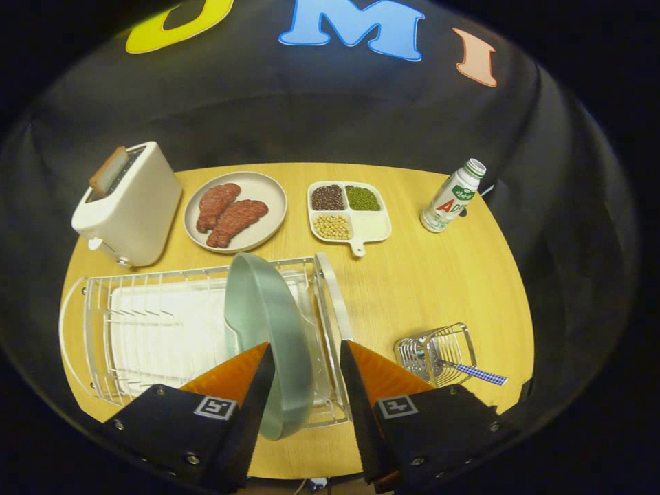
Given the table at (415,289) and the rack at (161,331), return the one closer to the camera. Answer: The rack
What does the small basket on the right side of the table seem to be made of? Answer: It seems to be made of metal wire.
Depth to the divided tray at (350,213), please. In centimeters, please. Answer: 41.9 centimetres
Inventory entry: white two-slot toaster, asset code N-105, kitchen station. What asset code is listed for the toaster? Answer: The toaster's asset code is N-105.
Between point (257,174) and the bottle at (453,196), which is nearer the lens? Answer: The bottle at (453,196)
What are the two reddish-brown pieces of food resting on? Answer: A round, light-colored plate
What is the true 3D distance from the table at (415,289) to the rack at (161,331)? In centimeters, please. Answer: 43.1 centimetres
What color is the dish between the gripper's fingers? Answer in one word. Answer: Green
